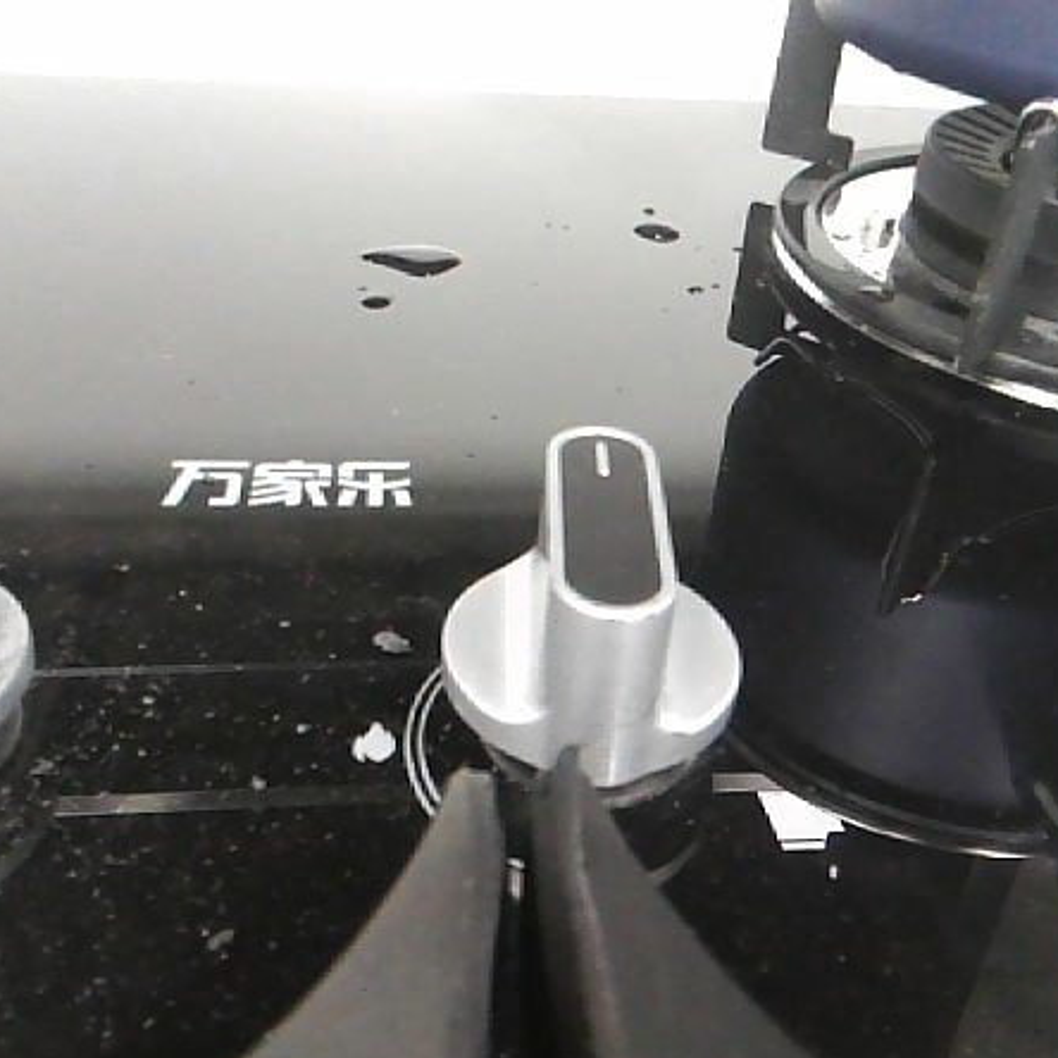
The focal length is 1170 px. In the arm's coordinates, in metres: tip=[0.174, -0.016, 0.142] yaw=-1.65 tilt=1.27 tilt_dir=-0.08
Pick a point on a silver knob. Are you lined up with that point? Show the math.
Silver knob: pixel (592, 620)
Where the gripper would land if lowered vertically: (507, 1050)
Offset right in the image ≈ 0.009 m
Offset up in the image ≈ 0.031 m
Image right, in the arm's axes = (cos(yaw), sin(yaw)) = (cos(-1.65), sin(-1.65)) = (-0.079, -0.997)
Image up, in the arm's axes = (-sin(yaw), cos(yaw)) = (0.997, -0.079)
Move = offset right × image right + offset up × image up = 0.009 × (-0.079, -0.997) + 0.031 × (0.997, -0.079) = (0.030, -0.011) m
Target = tip + move = (0.174, -0.016) + (0.030, -0.011) = (0.204, -0.027) m
Length of the move = √(0.030² + (-0.011)²) = 0.032 m
Lined up (within 0.02 m)? 0.032 ≥ 0.02, so no
